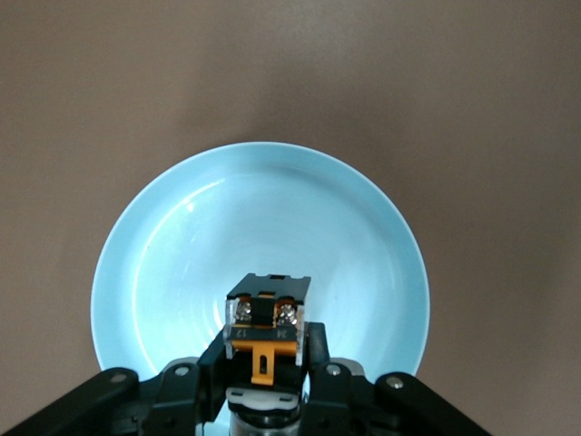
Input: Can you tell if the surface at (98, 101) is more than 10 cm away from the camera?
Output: yes
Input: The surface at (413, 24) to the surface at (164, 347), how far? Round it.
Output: 24 cm
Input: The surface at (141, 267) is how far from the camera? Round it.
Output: 20 cm
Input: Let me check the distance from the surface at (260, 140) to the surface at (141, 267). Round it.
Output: 10 cm
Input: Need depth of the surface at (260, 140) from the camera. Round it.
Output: 21 cm
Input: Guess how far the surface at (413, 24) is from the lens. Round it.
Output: 21 cm
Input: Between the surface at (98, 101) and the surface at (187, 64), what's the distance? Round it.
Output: 6 cm
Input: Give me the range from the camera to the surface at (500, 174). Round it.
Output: 22 cm
